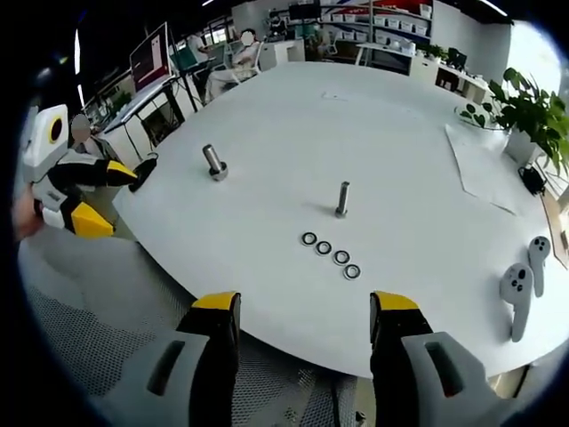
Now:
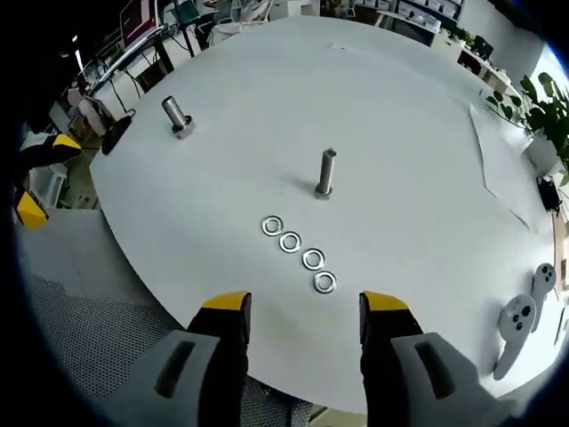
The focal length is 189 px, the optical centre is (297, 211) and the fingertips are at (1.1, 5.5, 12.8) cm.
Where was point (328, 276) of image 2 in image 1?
[354, 268]
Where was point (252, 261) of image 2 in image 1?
[296, 265]
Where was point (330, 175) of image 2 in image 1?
[346, 200]
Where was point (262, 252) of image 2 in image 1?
[303, 257]
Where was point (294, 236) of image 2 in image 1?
[326, 244]
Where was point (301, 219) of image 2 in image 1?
[330, 232]
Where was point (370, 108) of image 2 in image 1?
[365, 144]
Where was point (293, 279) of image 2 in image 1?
[329, 273]
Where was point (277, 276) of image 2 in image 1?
[317, 272]
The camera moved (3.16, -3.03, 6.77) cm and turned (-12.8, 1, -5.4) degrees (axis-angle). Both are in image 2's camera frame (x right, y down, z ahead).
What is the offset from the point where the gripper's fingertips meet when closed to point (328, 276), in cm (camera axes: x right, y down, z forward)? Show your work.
Same point in image 1: (354, 268)
Lens distortion: small
Without the rotation = (354, 268) rotated by (12.8, -1, 5.4) degrees = (345, 229)
Shift in y = 229 - 276 = -47 px
Pixels from centre = 229 - 211 = 18 px
Depth = (focal length · move down - pixels from centre · move ahead) / shift = (189 · (-3.03) - 18 · 6.77) / (-47) = (-572.67 - 121.86) / (-47) = -694.53 / (-47) = 14.8 cm
Right of the camera ≈ 2.5 cm
Down from the camera ≈ 5.3 cm
Offset = (right, down, depth) - fingertips = (2.5, 5.3, 14.8) - (1.1, 5.5, 12.8) = (1.4, -0.2, 2.0) cm
If I closed now, would that point be between the fingertips? no
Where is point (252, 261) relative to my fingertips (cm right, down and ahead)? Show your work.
Same point in image 1: (296, 265)
Lens distortion: small
Without the rotation = (296, 265) rotated by (12.8, -1, 5.4) degrees = (290, 221)
Shift in y = 221 - 261 = -40 px
Pixels from centre = 221 - 211 = 10 px
Depth = (focal length · move down - pixels from centre · move ahead) / shift = (189 · (-3.03) - 10 · 6.77) / (-40) = (-572.67 - 67.7) / (-40) = -640.37 / (-40) = 16.0 cm
Right of the camera ≈ -4.1 cm
Down from the camera ≈ 4.5 cm
Offset = (right, down, depth) - fingertips = (-4.1, 4.5, 16.0) - (1.1, 5.5, 12.8) = (-5.2, -1.0, 3.2) cm
If I closed now, would that point be between the fingertips? no
